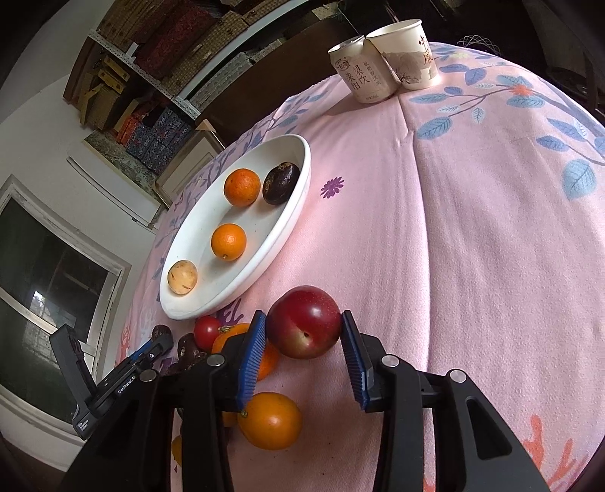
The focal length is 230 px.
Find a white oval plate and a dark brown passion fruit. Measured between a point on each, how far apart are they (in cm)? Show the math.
White oval plate: pixel (208, 214), depth ≈ 34.5 cm
Dark brown passion fruit: pixel (280, 181), depth ≈ 21.8 cm
Gap across the image ≈ 12.8 cm
Depth gap = 34.5 - 21.8 = 12.7 cm
Straight-line distance = √(gap across the image² + depth gap²) = √(12.8² + 12.7²) = 18.0 cm
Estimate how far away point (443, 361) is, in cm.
8.9
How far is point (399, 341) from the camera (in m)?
0.108
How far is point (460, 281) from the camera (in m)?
0.101
